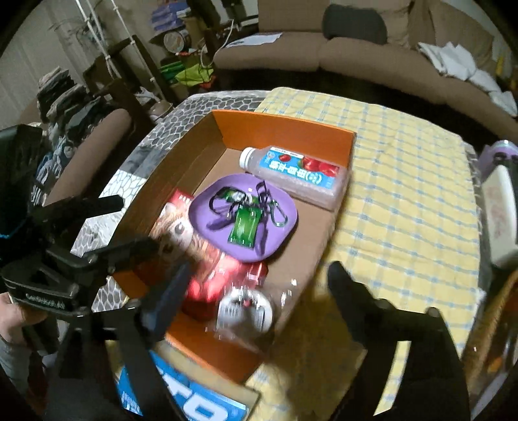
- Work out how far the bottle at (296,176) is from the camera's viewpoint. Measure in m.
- 0.264m
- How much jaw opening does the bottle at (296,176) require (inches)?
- 2.4in
